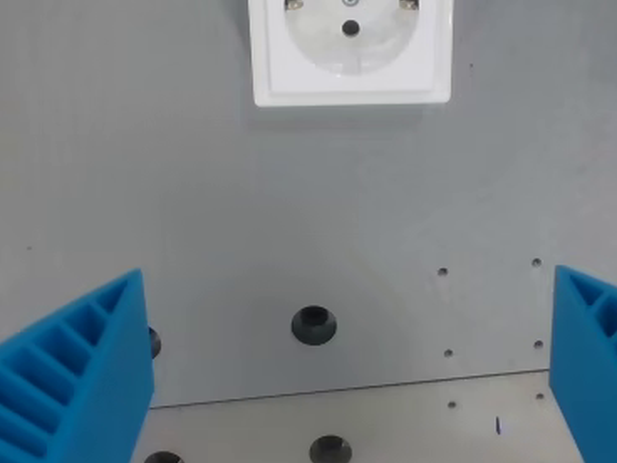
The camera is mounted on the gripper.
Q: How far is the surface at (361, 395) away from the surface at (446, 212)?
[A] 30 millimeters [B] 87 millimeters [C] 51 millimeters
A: B
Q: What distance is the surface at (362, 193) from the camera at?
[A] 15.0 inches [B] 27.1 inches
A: A
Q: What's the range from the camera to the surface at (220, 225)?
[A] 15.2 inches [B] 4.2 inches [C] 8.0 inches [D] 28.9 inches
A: A
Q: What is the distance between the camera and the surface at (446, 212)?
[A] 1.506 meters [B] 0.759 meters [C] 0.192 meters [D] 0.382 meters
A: D
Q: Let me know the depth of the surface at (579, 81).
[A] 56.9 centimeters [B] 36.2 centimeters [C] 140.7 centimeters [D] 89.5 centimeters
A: B
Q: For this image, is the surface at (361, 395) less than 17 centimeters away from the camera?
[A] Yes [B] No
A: B
